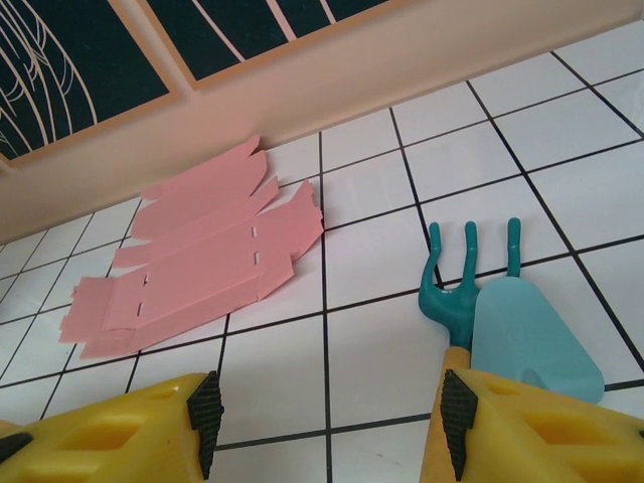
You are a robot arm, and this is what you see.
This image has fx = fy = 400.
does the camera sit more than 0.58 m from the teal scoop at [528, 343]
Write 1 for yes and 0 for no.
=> 0
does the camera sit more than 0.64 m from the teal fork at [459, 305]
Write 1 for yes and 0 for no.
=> 0
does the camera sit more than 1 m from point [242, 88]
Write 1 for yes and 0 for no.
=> 0
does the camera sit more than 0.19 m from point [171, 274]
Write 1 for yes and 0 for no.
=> 1
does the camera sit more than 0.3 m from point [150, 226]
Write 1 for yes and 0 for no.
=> 1
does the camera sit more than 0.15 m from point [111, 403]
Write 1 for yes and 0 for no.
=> 0
